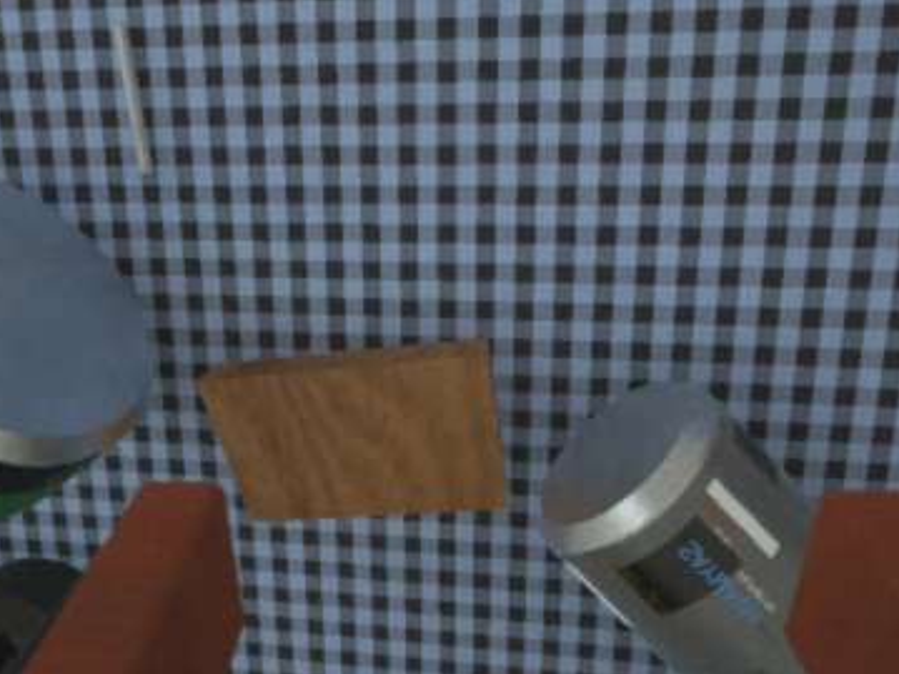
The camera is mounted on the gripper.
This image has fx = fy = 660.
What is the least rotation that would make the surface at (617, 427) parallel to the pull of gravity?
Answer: 0°
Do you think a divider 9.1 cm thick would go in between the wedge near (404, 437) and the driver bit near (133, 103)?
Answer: no
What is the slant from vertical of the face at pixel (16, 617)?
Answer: 90°
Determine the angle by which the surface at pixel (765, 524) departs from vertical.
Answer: 50°
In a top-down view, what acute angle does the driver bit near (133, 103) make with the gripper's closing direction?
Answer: 84°
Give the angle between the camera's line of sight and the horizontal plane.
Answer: 72°
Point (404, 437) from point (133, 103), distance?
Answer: 11.8 cm
